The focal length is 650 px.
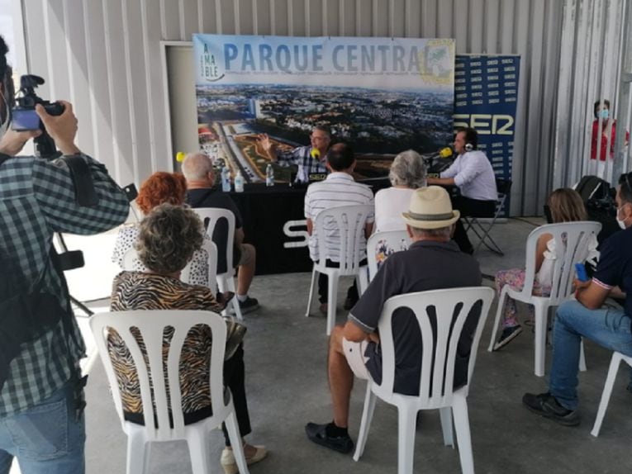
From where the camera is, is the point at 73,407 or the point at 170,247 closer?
the point at 73,407

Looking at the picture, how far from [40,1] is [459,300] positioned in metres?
6.76

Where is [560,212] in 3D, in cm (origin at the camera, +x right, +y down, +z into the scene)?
(143, -14, 374)

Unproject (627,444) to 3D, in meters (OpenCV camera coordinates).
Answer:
(1.39, 0.93, 2.78)

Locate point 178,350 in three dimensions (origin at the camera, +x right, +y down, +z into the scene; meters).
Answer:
(-0.43, 0.36, 2.09)

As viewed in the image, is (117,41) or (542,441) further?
(117,41)

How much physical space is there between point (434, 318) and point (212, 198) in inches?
93.0

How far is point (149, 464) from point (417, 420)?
1.22m

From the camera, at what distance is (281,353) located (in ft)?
13.2

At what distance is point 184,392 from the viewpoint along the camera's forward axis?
217 cm

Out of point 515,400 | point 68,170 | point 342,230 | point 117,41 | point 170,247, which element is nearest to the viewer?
point 68,170

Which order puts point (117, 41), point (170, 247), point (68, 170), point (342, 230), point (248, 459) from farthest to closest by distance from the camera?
point (117, 41), point (342, 230), point (248, 459), point (170, 247), point (68, 170)

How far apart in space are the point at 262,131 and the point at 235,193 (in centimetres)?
248

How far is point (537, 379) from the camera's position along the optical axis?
11.6ft

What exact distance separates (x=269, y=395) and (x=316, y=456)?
69 cm

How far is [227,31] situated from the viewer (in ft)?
25.7

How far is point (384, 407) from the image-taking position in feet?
10.6

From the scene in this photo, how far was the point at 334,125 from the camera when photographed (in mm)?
8164

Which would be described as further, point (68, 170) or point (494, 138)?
point (494, 138)

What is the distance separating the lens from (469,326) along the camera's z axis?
238 centimetres

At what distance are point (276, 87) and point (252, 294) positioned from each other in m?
3.43

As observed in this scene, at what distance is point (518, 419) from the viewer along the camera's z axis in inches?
121

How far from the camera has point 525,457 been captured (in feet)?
8.92
